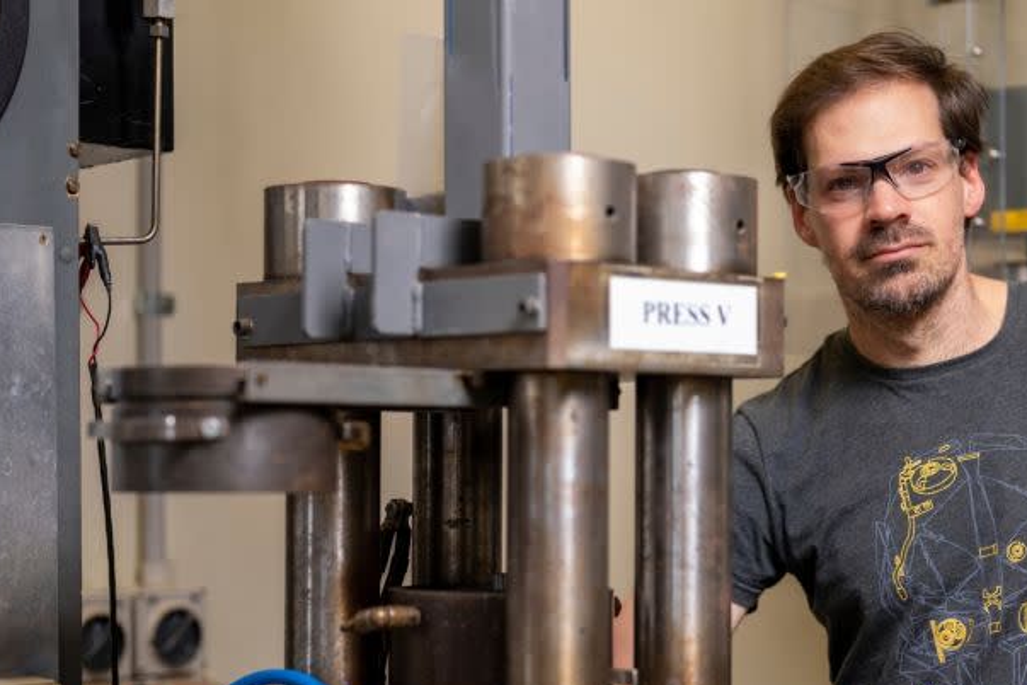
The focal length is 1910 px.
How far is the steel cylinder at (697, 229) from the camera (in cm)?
124.1
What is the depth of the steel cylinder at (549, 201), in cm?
119.4
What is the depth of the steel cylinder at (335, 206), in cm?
140.8
